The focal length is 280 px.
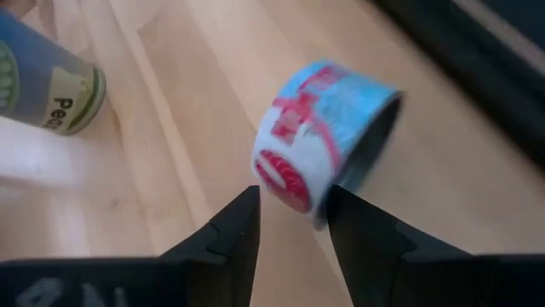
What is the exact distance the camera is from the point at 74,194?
0.211 m

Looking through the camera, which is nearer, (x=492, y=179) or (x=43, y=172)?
(x=492, y=179)

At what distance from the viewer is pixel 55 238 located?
0.205 m

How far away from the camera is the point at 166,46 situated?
0.725ft

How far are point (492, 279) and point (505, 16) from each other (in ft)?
0.526

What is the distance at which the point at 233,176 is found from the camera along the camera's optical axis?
0.558 ft

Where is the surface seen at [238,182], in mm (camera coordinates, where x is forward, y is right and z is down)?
(168, -20, 18)

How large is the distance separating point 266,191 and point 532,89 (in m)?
0.131

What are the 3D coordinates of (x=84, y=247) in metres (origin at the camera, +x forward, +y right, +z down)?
(0.194, -0.132, 0.067)

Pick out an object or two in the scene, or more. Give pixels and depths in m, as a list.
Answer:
- tipped can [324,132]: 0.093 m

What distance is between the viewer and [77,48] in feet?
0.856

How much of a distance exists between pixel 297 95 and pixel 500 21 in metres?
0.121

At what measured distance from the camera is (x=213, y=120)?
0.186 meters

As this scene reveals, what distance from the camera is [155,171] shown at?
0.191 meters

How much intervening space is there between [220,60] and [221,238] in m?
0.161

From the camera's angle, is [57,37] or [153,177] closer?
[153,177]

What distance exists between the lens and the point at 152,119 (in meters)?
0.205

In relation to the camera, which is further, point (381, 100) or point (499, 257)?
point (381, 100)
